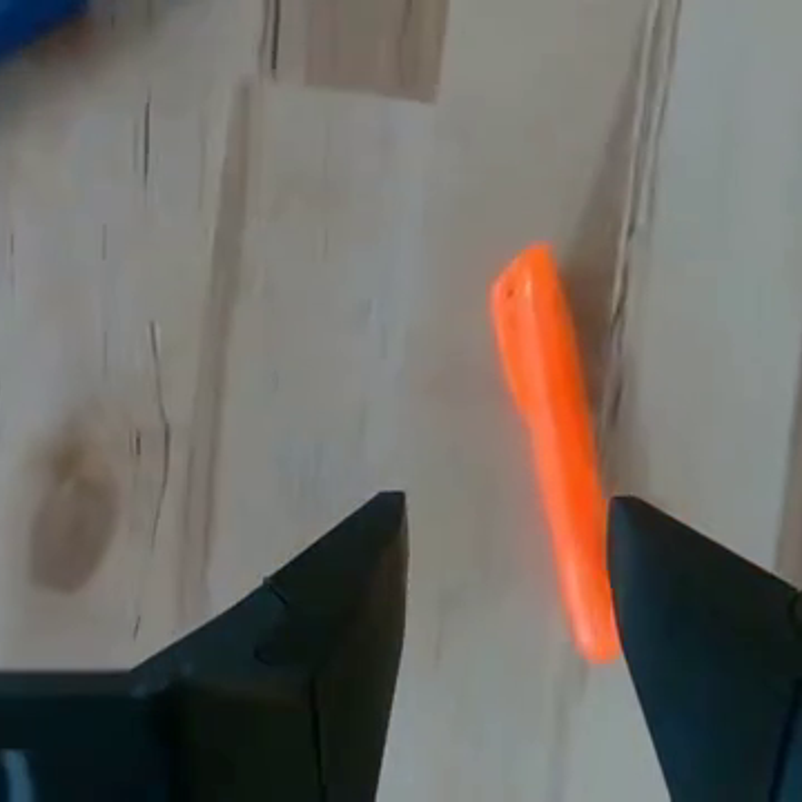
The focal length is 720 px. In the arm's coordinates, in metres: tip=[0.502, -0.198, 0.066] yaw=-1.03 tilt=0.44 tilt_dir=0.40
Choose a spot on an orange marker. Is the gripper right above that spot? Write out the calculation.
Orange marker: pixel (551, 437)
Spot straight below the gripper: (491, 517)
Gap right in the picture ≈ 0.010 m
Gap up in the picture ≈ 0.016 m
Picture right, in the arm's axes = (cos(yaw), sin(yaw)) = (cos(-1.03), sin(-1.03)) = (0.515, -0.857)
Picture up, in the arm's axes = (-sin(yaw), cos(yaw)) = (0.857, 0.515)
Move = gap right * picture right + gap up * picture up = 0.010 * (0.515, -0.857) + 0.016 * (0.857, 0.515) = (0.019, 0.000) m
Goal = tip + move = (0.502, -0.198) + (0.019, 0.000) = (0.521, -0.198) m
Length of the move = sqrt(0.019^2 + 0.000^2) = 0.019 m
Lined up (within 0.02 m)? 0.019 < 0.02, so yes
